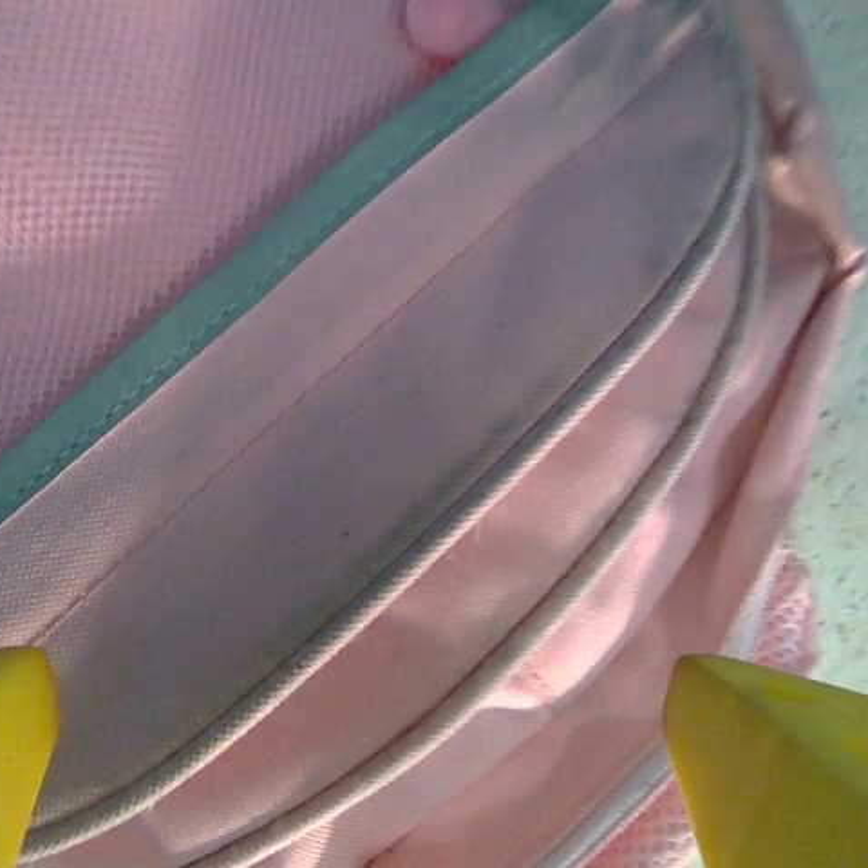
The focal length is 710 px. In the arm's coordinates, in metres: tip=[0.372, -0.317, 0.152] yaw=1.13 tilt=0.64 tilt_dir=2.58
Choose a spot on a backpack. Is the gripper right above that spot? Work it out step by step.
Backpack: pixel (313, 451)
Where the gripper would land: (342, 655)
Offset right in the image ≈ -0.006 m
Offset up in the image ≈ 0.036 m
Image right, in the arm's axes = (cos(yaw), sin(yaw)) = (cos(1.13), sin(1.13)) = (0.427, 0.904)
Image up, in the arm's axes = (-sin(yaw), cos(yaw)) = (-0.904, 0.427)
Move = offset right × image right + offset up × image up = -0.006 × (0.427, 0.904) + 0.036 × (-0.904, 0.427) = (-0.035, 0.010) m
New position = tip + move = (0.372, -0.317) + (-0.035, 0.010) = (0.337, -0.307) m
Length of the move = √((-0.035)² + 0.010²) = 0.036 m
Lined up (within 0.02 m)? 0.036 ≥ 0.02, so no
